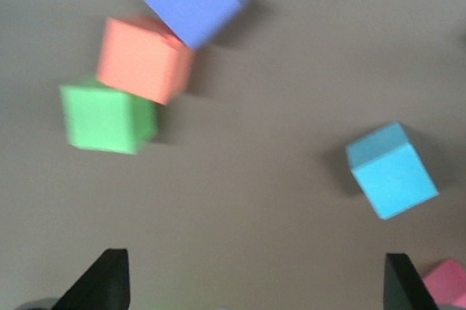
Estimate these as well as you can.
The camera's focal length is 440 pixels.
Q: How wide is the green cube at (106, 118), for grasping purposes in cm?
A: 8.9 cm
Q: For this image, determine the depth of the green cube at (106, 118). In cm, please.
A: 40.3 cm
